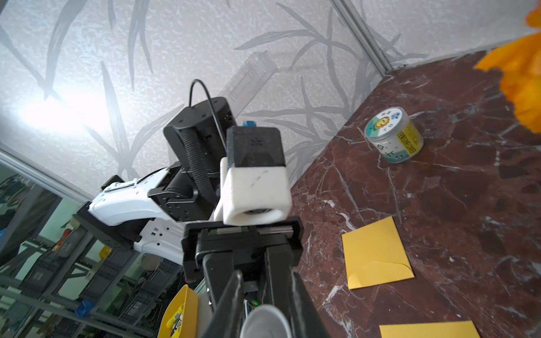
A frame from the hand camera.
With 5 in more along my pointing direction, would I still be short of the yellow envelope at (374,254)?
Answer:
yes
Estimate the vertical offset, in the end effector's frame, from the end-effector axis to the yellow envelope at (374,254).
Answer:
down by 7.8 in
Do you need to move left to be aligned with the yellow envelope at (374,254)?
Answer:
no
